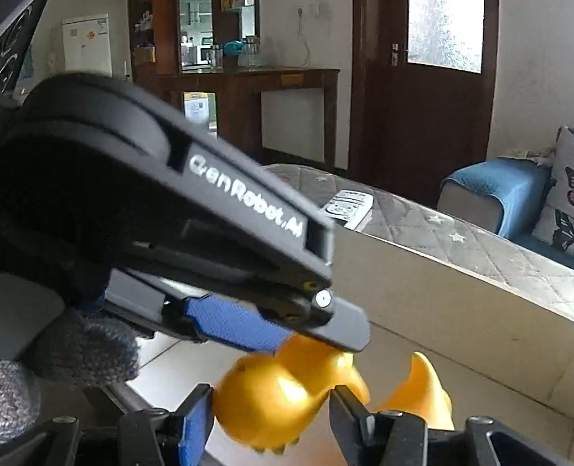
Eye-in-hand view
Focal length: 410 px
box position in the image	(465, 298)
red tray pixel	Not in frame
